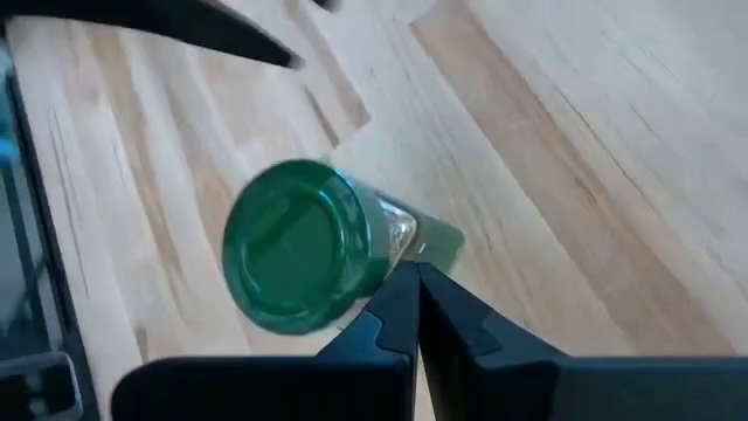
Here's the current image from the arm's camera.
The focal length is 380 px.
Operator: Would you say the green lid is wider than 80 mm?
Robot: no
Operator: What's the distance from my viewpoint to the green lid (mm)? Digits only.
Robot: 89
